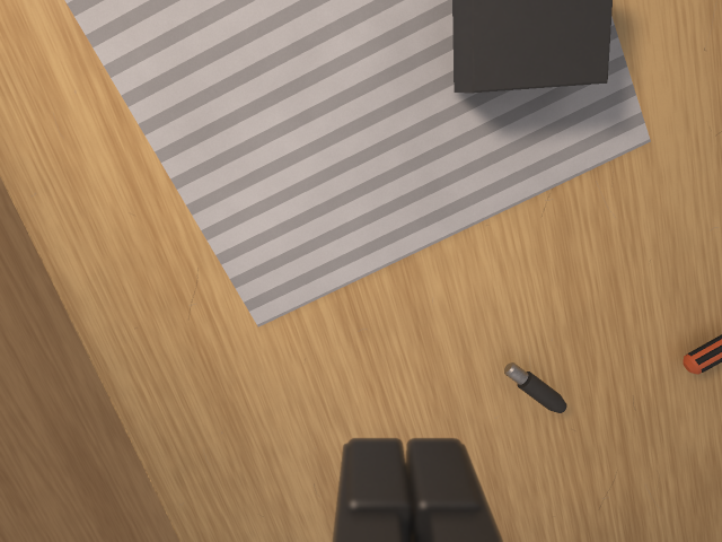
- Is the plug at x=536, y=388 at a shallower depth than the box at x=529, y=44? (yes/no)
- No.
- Depth of the spot at pixel x=20, y=128 from the viewer? Reply in plain English.
- Maybe 30.2 cm.
- distance camera the spot at pixel x=562, y=402
Reply in plain English.
- About 35.5 cm.
